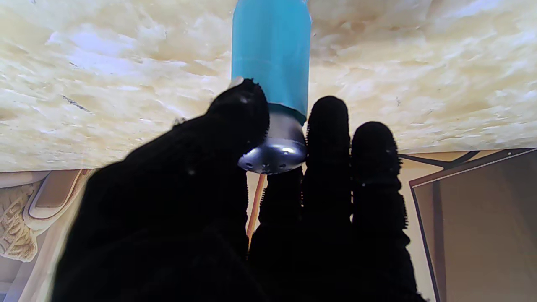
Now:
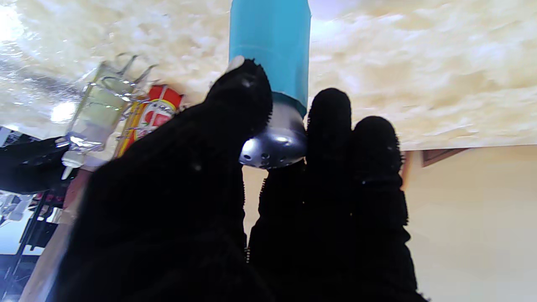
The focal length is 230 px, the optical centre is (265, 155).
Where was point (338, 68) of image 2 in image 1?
[154, 98]
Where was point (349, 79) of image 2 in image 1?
[172, 107]
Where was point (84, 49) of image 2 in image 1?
out of view
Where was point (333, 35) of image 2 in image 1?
[128, 70]
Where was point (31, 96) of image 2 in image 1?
out of view
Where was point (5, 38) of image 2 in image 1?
out of view
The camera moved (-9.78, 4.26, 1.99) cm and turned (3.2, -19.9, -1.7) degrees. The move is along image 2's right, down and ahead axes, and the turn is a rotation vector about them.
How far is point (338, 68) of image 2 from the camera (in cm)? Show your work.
Match in image 1: (154, 98)
Lens distortion: small
With the camera's turn undone = (154, 98) rotated by (-3.2, 19.9, 1.7) degrees = (243, 114)
Shift in x = 243 - 338 = -95 px
Pixels from centre = 243 - 265 = -22 px
Depth = (focal length · move right - pixels from centre · move ahead) / shift = (230 · (-9.78) - (-22) · 1.99) / (-95) = (-2249.4 - (-43.78)) / (-95) = -2205.62 / (-95) = 23.2 cm
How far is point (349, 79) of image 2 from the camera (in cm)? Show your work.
Match in image 1: (172, 107)
Lens distortion: small
With the camera's turn undone = (172, 107) rotated by (-3.2, 19.9, 1.7) degrees = (258, 122)
Shift in x = 258 - 349 = -91 px
Pixels from centre = 258 - 265 = -7 px
Depth = (focal length · move right - pixels from centre · move ahead) / shift = (230 · (-9.78) - (-7) · 1.99) / (-91) = (-2249.4 - (-13.93)) / (-91) = -2235.47 / (-91) = 24.6 cm
